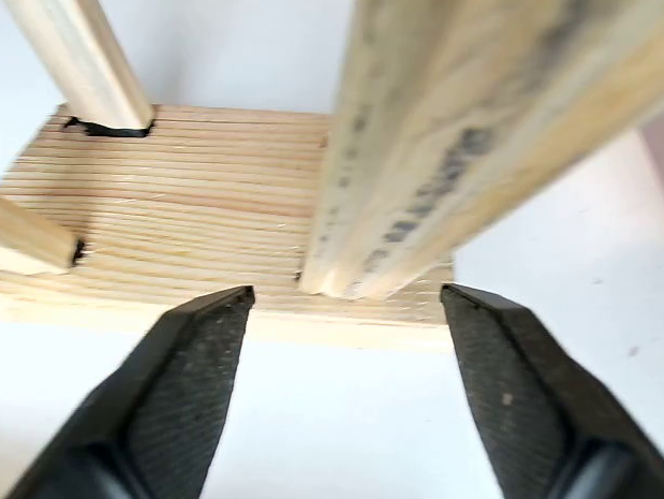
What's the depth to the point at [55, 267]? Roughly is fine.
14 centimeters

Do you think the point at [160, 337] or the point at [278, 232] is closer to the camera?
the point at [160, 337]

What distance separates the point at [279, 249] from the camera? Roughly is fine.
15 centimeters

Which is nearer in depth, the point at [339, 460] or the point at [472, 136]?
the point at [472, 136]

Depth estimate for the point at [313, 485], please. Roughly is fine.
12 centimeters

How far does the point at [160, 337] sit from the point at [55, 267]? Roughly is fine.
12 centimeters

